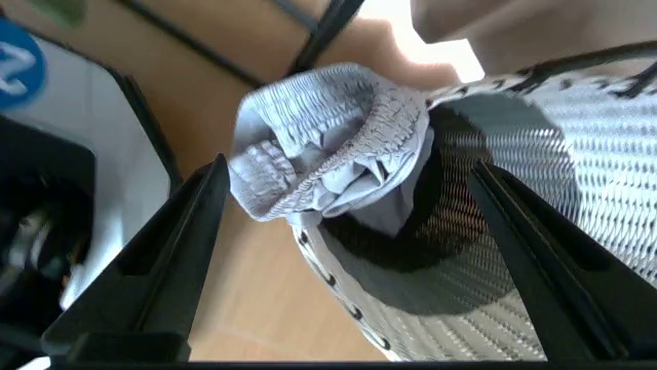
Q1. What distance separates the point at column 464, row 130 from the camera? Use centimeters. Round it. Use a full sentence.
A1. Relative to the camera, the point at column 464, row 130 sits at a depth of 69 centimeters.

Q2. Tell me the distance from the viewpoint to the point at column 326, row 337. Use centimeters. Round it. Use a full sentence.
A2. The distance between the lens and the point at column 326, row 337 is 83 centimeters.

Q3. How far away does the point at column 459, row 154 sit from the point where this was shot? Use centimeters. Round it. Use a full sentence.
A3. Relative to the camera, the point at column 459, row 154 sits at a depth of 75 centimeters.

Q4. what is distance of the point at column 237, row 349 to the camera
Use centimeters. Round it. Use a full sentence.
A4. The depth of the point at column 237, row 349 is 77 centimeters.

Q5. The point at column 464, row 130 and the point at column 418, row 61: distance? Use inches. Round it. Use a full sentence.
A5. The Euclidean distance from the point at column 464, row 130 to the point at column 418, row 61 measures 7 inches.

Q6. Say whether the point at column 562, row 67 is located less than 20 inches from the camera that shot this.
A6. yep

